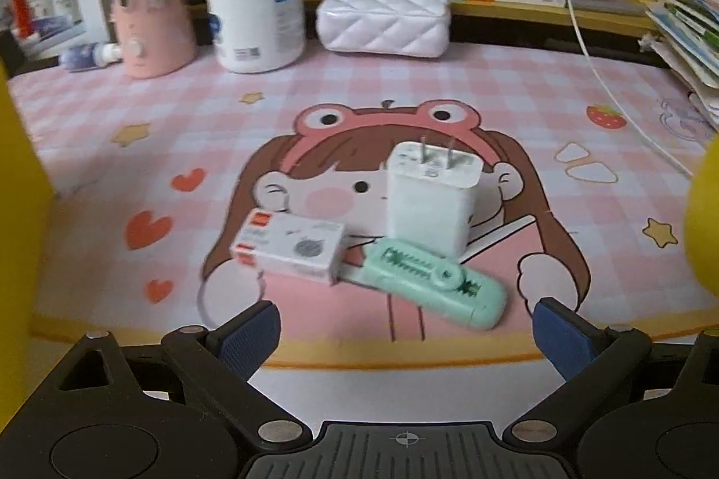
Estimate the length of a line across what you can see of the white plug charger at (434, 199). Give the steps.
True size: about 4.3 cm
Edge pixels: (386, 190), (474, 208)
Size in the image = sqrt((474 - 386)^2 + (208 - 190)^2) = 90 px
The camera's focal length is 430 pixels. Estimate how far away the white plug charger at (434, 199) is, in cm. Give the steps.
Distance = focal length * true size / size in the image = 430 * 4.3 / 90 = 20.5 cm
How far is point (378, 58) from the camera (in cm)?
40.6
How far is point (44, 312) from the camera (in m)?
0.17
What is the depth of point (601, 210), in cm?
25.8
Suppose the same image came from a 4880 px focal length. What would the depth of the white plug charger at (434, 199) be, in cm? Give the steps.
Distance = focal length * true size / size in the image = 4880 * 4.3 / 90 = 233.2 cm
